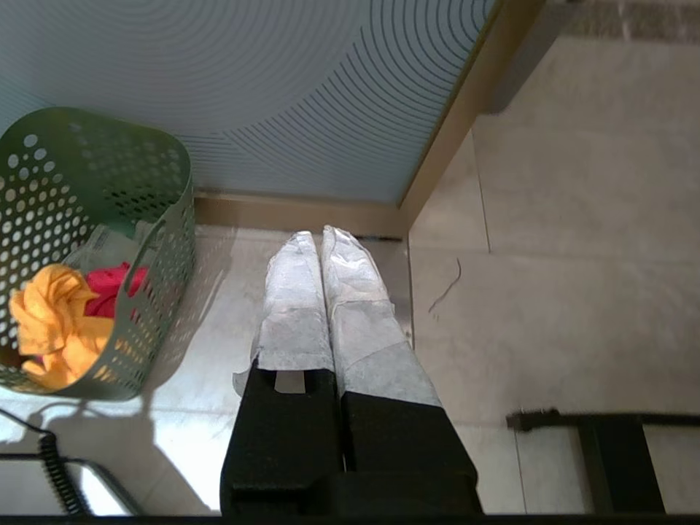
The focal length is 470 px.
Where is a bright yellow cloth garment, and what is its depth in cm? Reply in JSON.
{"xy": [62, 336], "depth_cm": 71.1}
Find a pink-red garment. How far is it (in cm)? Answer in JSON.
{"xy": [104, 279], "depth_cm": 79.3}
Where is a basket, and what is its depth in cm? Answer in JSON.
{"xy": [82, 170], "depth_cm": 81.2}
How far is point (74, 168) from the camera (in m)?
0.81
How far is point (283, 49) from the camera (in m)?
0.56
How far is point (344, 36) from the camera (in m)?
0.54
